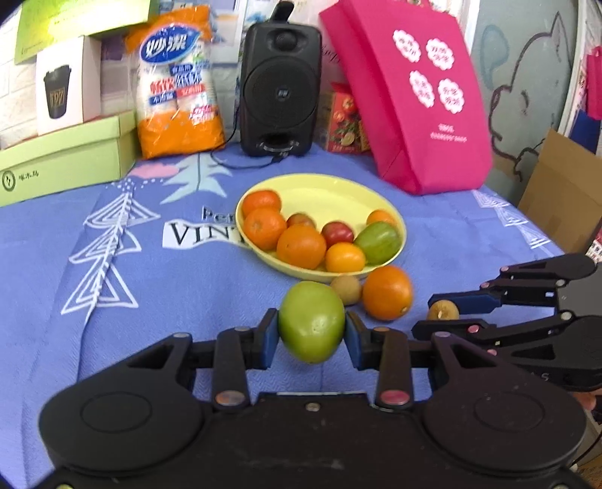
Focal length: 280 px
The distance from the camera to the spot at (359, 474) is 3.8 cm.
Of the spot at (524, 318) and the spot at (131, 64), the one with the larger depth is the spot at (131, 64).
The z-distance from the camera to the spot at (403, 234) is 28.8 cm.
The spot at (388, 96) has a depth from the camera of 36.0 cm.
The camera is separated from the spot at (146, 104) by 33.7 cm.
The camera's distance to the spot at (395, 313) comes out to 20.3 cm.
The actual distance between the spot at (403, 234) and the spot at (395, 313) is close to 11.2 cm.
